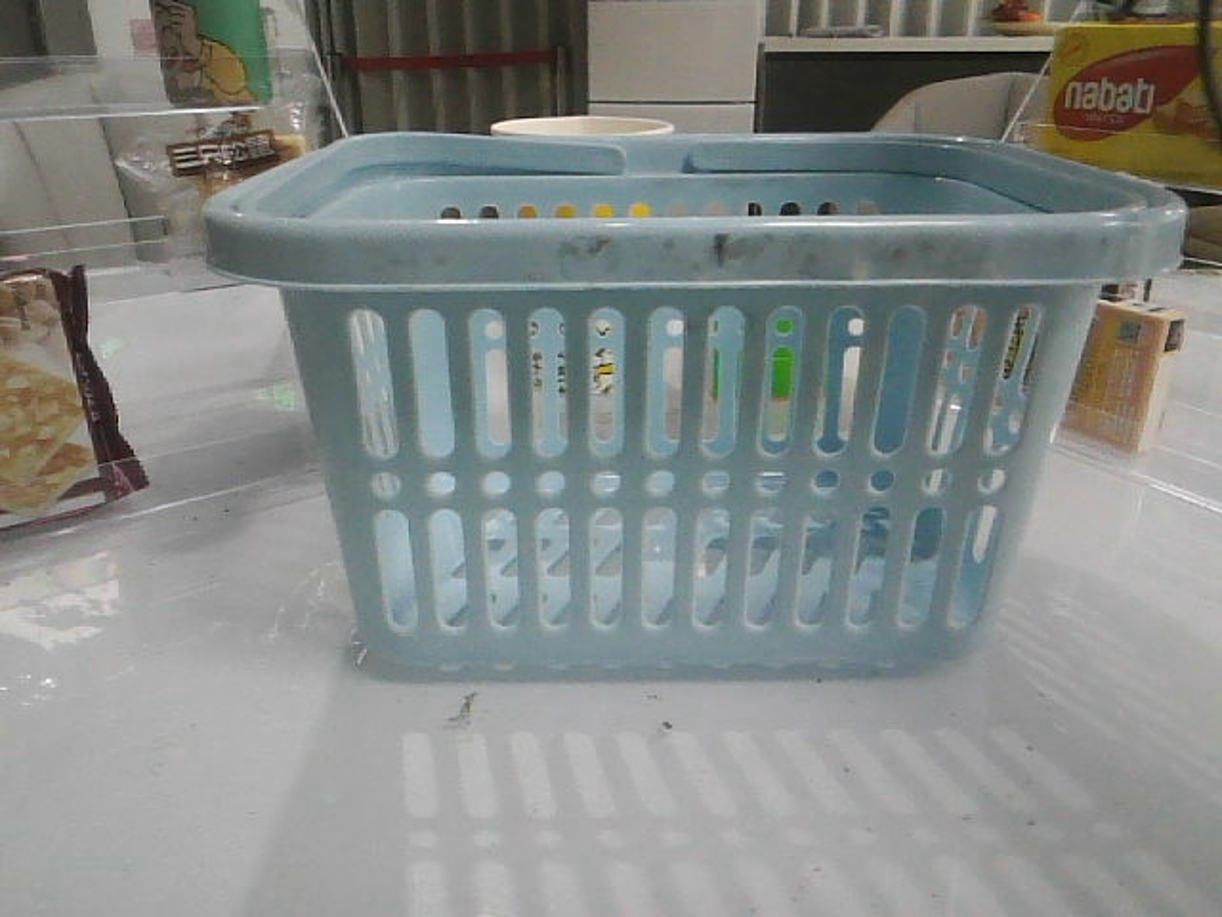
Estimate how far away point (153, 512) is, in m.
0.497
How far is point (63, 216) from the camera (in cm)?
150.9
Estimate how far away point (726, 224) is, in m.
0.267
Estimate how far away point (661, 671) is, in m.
0.375
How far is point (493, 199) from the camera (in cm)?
47.4
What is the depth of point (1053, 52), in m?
0.625
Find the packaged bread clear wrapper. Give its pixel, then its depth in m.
(172, 161), 0.546 m
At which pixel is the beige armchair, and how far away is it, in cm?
(997, 107), 162.7 cm
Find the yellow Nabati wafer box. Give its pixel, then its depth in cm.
(1137, 100), 58.9 cm
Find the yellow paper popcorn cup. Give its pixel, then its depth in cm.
(537, 128), 66.7 cm
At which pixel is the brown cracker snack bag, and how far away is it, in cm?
(63, 451), 47.2 cm
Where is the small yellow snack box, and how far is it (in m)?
(1116, 383), 0.539 m
